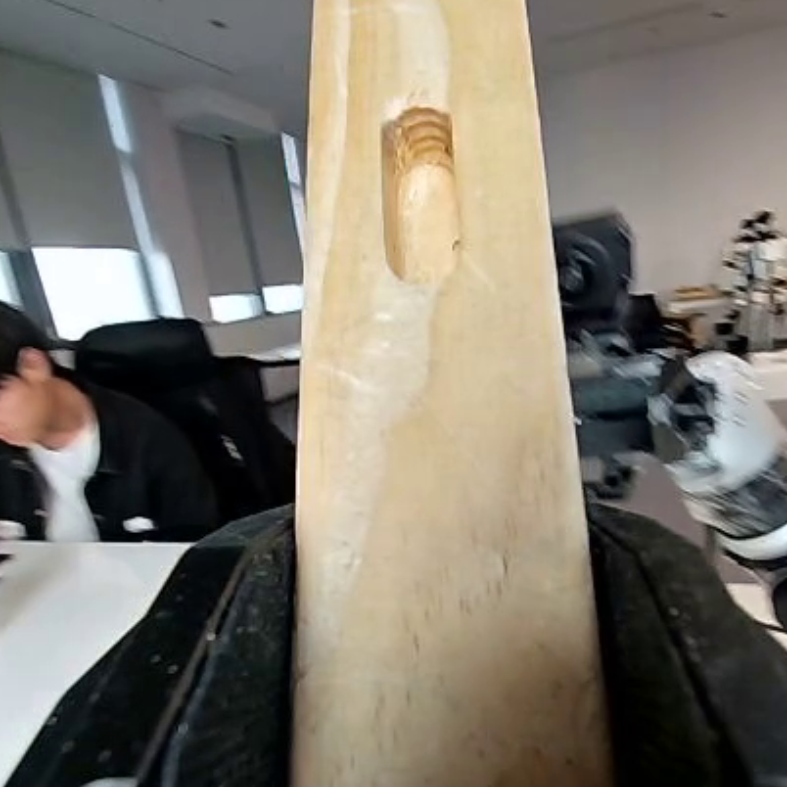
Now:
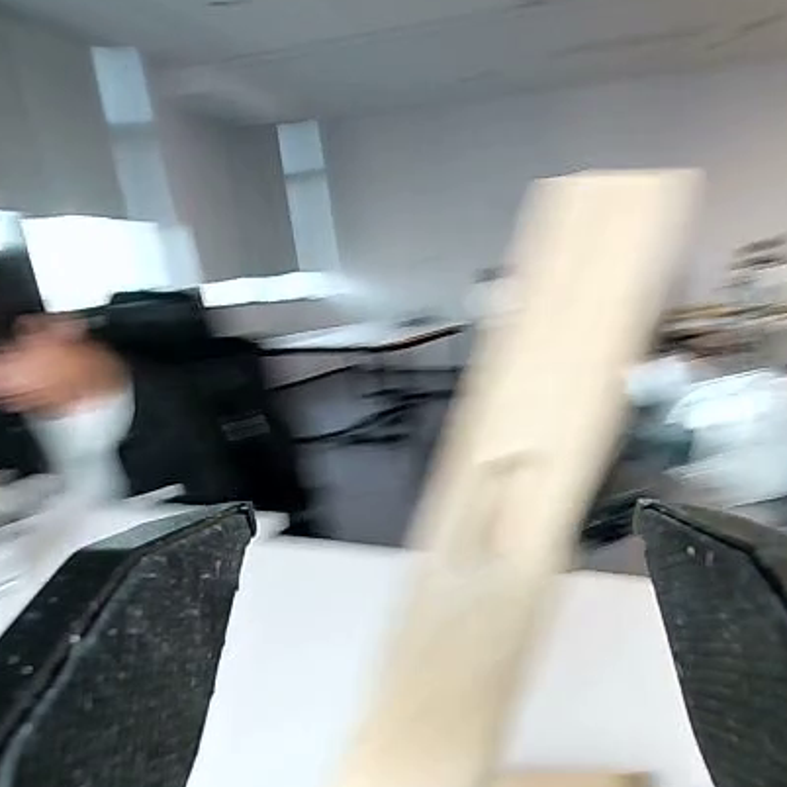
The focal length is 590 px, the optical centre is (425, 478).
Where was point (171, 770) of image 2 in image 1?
on the gripper
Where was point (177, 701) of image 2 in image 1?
on the gripper
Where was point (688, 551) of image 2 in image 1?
on the gripper
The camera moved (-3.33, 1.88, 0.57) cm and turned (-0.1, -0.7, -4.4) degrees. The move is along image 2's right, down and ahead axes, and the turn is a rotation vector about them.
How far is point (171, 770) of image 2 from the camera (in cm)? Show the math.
Match in image 1: it moves with the camera, so can't triangulate
Depth ≈ 7.2 cm
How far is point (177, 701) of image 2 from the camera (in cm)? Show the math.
Match in image 1: it moves with the camera, so can't triangulate
Depth ≈ 7.4 cm
